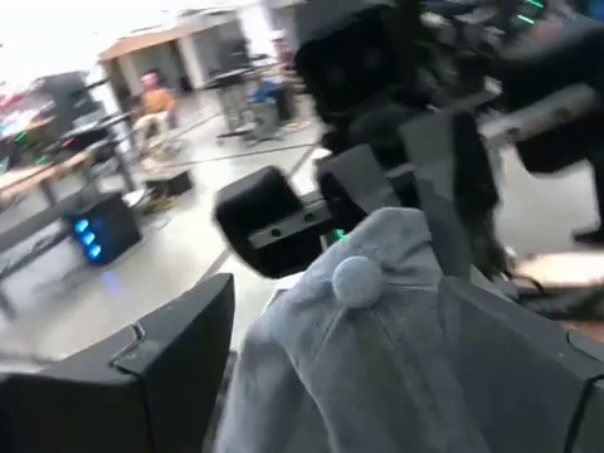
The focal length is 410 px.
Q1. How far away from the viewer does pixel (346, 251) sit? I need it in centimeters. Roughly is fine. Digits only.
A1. 14

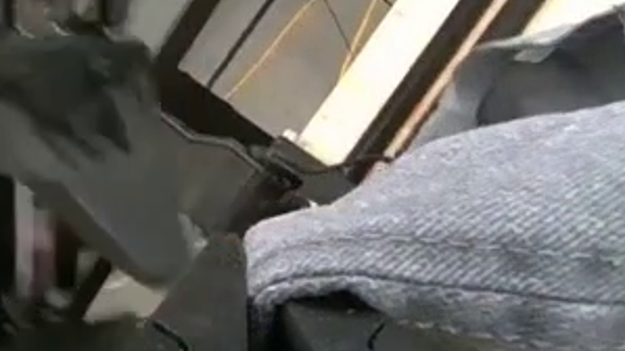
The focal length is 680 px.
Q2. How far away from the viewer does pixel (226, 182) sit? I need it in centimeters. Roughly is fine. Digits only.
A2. 55

